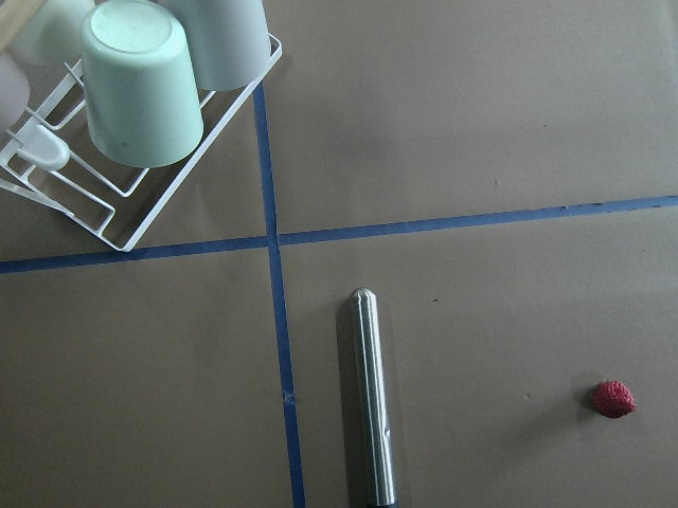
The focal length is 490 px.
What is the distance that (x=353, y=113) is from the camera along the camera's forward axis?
0.441 m

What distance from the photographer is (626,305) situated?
44.1 cm

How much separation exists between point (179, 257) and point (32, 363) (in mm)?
145

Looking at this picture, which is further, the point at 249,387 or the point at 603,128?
the point at 603,128

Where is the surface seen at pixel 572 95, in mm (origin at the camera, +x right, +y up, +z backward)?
(217, 150, -458)

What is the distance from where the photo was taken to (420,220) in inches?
17.17

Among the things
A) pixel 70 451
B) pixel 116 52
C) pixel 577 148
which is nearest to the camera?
pixel 116 52

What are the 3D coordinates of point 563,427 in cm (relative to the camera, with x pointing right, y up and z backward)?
(19.3, -14.8, -42.6)

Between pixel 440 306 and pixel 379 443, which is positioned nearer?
pixel 379 443

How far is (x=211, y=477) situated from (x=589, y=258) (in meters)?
0.377

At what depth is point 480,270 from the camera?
0.435m

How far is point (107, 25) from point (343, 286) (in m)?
0.254

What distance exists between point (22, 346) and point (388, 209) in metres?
0.325

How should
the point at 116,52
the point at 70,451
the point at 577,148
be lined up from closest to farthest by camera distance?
the point at 116,52, the point at 70,451, the point at 577,148

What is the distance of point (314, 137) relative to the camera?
43.7 cm

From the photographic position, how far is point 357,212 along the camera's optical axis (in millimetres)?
433

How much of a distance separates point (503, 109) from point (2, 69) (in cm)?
39.4

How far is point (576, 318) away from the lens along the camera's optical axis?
17.20 inches

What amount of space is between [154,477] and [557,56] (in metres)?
0.514

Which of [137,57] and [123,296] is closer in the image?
[137,57]

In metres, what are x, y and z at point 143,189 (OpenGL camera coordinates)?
(-0.167, 0.057, -0.420)

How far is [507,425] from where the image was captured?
0.423 metres

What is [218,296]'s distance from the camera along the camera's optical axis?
1.367 ft
